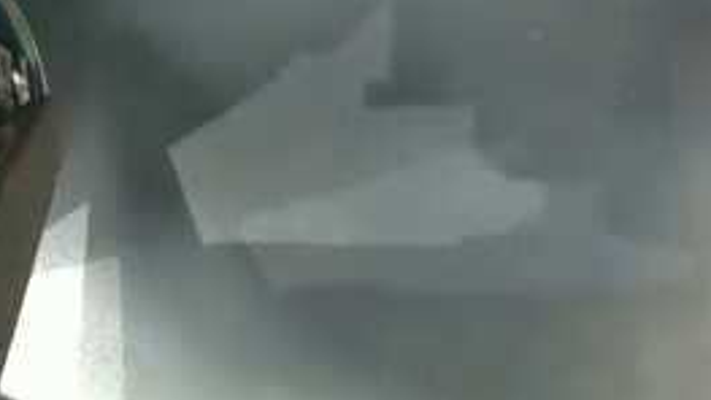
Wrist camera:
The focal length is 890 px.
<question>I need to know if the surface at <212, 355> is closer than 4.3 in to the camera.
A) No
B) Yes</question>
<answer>A</answer>
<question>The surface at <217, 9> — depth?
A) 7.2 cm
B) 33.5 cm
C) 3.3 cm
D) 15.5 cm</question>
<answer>D</answer>
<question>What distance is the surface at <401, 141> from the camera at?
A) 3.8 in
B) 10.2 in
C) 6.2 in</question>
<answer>C</answer>
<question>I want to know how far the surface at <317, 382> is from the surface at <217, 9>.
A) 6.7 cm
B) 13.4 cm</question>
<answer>A</answer>
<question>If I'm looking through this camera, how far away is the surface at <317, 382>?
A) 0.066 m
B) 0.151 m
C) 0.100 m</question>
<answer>B</answer>
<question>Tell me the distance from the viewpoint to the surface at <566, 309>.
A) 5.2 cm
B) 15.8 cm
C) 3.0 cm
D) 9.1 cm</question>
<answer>B</answer>
